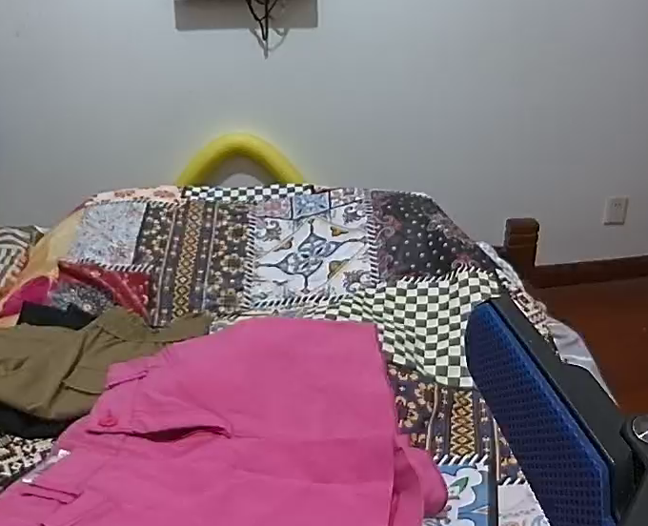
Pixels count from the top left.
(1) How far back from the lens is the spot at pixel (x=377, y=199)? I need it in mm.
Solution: 990
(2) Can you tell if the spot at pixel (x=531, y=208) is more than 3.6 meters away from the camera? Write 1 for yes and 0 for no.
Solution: 0
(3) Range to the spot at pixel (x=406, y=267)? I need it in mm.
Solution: 867
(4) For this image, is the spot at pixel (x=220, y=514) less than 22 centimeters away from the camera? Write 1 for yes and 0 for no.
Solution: 0
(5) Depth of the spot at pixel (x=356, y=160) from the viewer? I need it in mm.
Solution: 1762
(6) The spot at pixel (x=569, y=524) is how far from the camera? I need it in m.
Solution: 0.088
